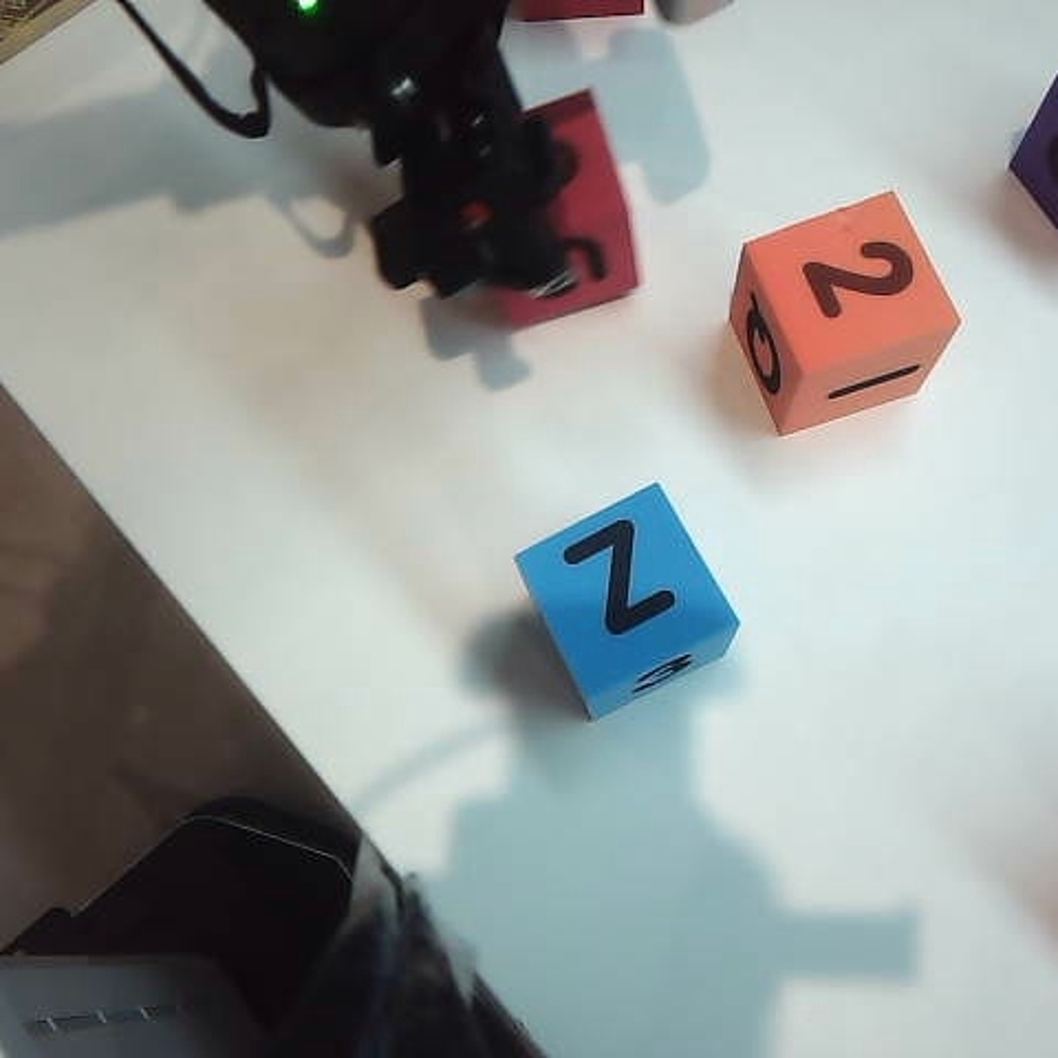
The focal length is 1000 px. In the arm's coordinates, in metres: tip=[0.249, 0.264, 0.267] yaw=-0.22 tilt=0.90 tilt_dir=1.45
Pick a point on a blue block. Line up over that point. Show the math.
Blue block: pixel (624, 594)
Where the gripper would land: (559, 896)
Offset right in the image ≈ 0.023 m
Offset up in the image ≈ 0.084 m
Image right, in the arm's axes = (cos(yaw), sin(yaw)) = (cos(-0.22), sin(-0.22)) = (0.976, -0.218)
Image up, in the arm's axes = (-sin(yaw), cos(yaw)) = (0.218, 0.976)
Move = offset right × image right + offset up × image up = 0.023 × (0.976, -0.218) + 0.084 × (0.218, 0.976) = (0.041, 0.077) m
Target = tip + move = (0.249, 0.264) + (0.041, 0.077) = (0.290, 0.341) m
Length of the move = √(0.041² + 0.077²) = 0.087 m
Lined up already (within 0.02 m)? 0.087 ≥ 0.02, so no
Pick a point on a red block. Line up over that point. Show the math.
Red block: pixel (591, 210)
Where the gripper would land: (559, 896)
Offset right in the image ≈ 0.015 m
Offset up in the image ≈ 0.212 m
Image right, in the arm's axes = (cos(yaw), sin(yaw)) = (cos(-0.22), sin(-0.22)) = (0.976, -0.218)
Image up, in the arm's axes = (-sin(yaw), cos(yaw)) = (0.218, 0.976)
Move = offset right × image right + offset up × image up = 0.015 × (0.976, -0.218) + 0.212 × (0.218, 0.976) = (0.061, 0.204) m
Target = tip + move = (0.249, 0.264) + (0.061, 0.204) = (0.310, 0.468) m
Length of the move = √(0.061² + 0.204²) = 0.213 m
Lined up already (within 0.02 m)? 0.213 ≥ 0.02, so no
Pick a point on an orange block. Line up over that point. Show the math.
Orange block: pixel (845, 318)
Where the gripper would land: (559, 896)
Offset right in the image ≈ 0.092 m
Offset up in the image ≈ 0.170 m
Image right, in the arm's axes = (cos(yaw), sin(yaw)) = (cos(-0.22), sin(-0.22)) = (0.976, -0.218)
Image up, in the arm's axes = (-sin(yaw), cos(yaw)) = (0.218, 0.976)
Move = offset right × image right + offset up × image up = 0.092 × (0.976, -0.218) + 0.170 × (0.218, 0.976) = (0.127, 0.146) m
Target = tip + move = (0.249, 0.264) + (0.127, 0.146) = (0.376, 0.410) m
Length of the move = √(0.127² + 0.146²) = 0.194 m
Lined up already (within 0.02 m)? 0.194 ≥ 0.02, so no
